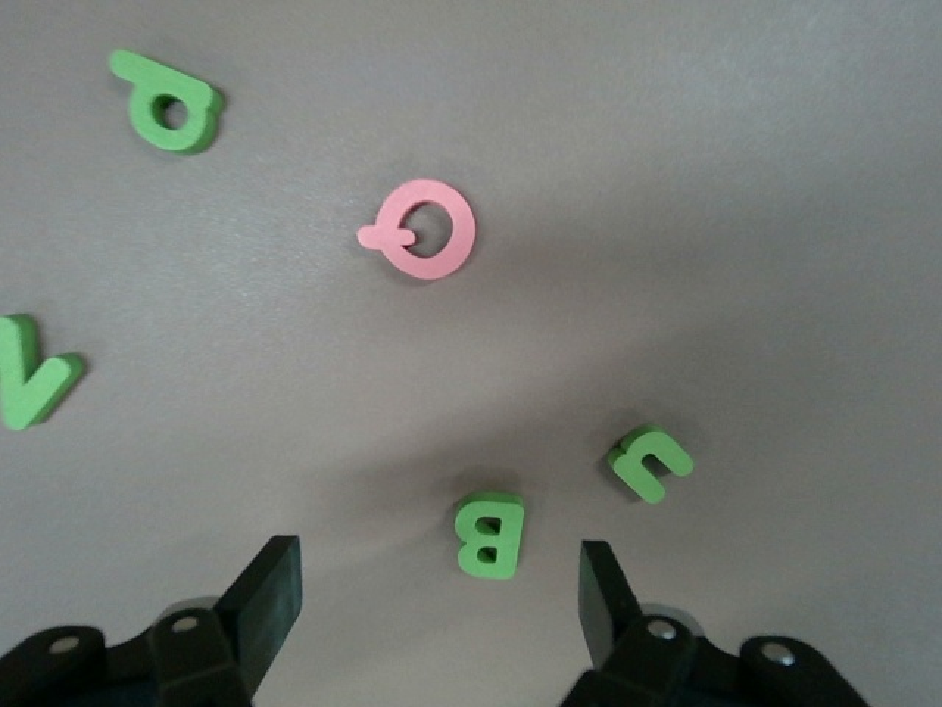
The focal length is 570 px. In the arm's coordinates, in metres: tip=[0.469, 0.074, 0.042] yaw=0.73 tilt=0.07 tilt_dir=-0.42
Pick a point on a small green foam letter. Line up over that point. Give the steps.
Small green foam letter: at (489, 522)
Spot straight below the gripper: (444, 503)
Error right in the picture ≈ 0.017 m
Error up in the picture ≈ -0.008 m
Picture right, in the arm's axes = (cos(yaw), sin(yaw)) = (cos(0.73), sin(0.73)) = (0.745, 0.667)
Picture up, in the arm's axes = (-sin(yaw), cos(yaw)) = (-0.667, 0.745)
Move = error right × picture right + error up × picture up = 0.017 × (0.745, 0.667) + (-0.008) × (-0.667, 0.745) = (0.018, 0.005) m
Target = tip + move = (0.469, 0.074) + (0.018, 0.005) = (0.487, 0.079) m
Distance to move = √(0.018² + 0.005²) = 0.019 m
Already lined up (within 0.02 m)? 0.019 < 0.02, so yes
